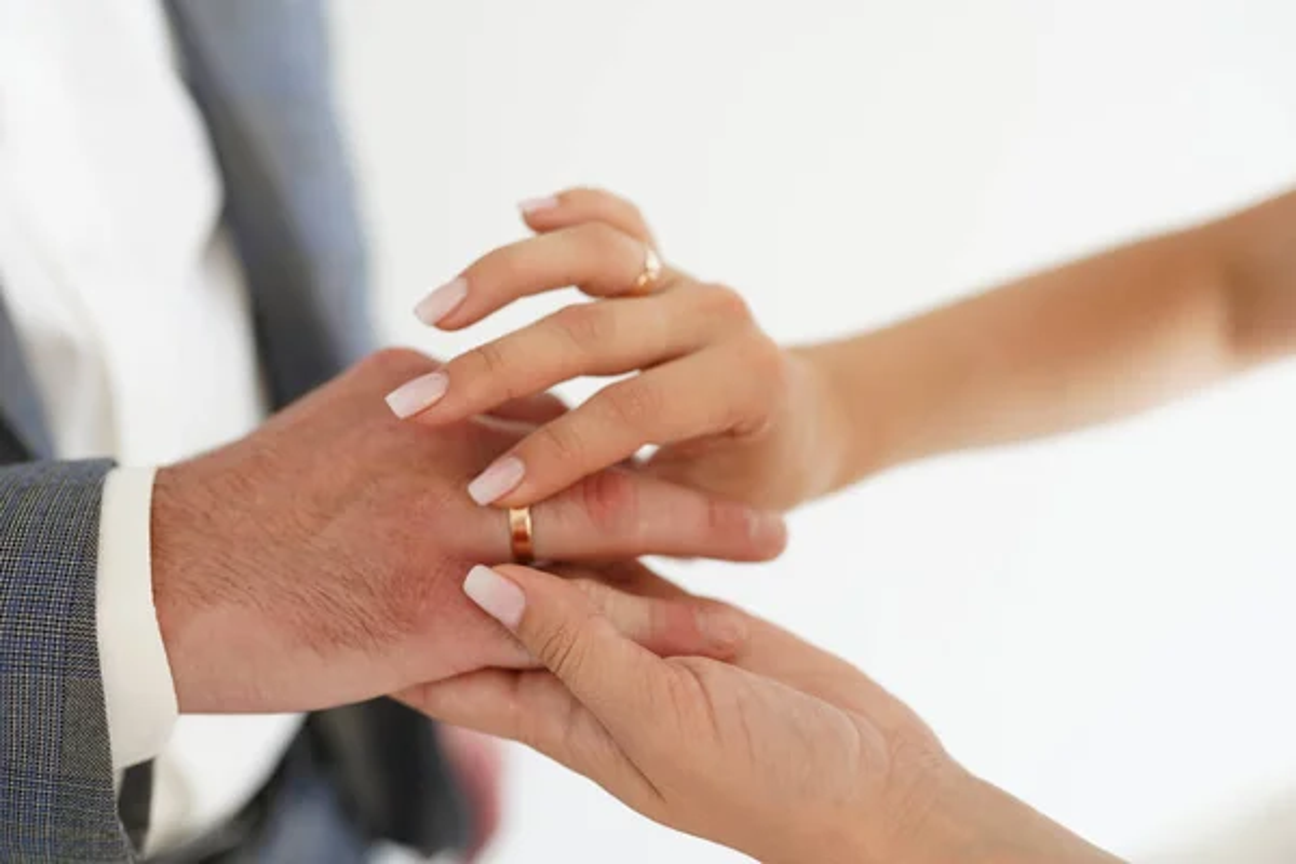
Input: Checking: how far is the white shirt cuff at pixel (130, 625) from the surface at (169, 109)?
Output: 183 mm
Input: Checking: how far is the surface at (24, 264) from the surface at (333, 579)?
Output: 150 mm
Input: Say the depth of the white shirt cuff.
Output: 497 mm
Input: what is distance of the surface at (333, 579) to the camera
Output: 531 mm
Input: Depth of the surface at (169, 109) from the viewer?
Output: 582 mm
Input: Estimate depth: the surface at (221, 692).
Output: 518 mm
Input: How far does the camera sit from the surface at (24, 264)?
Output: 570 mm
